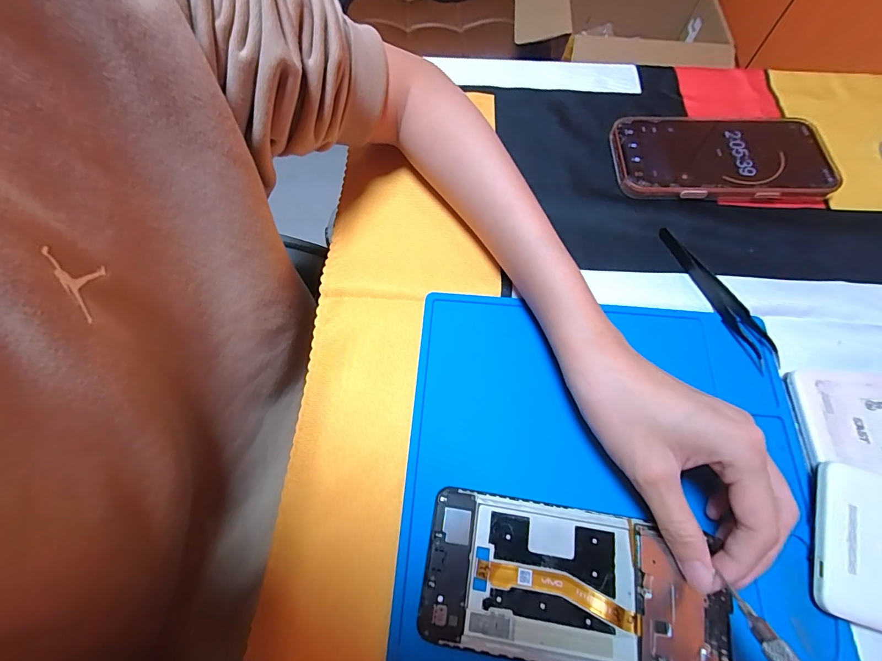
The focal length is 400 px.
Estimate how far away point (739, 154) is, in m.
0.318
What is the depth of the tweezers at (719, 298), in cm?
27.5
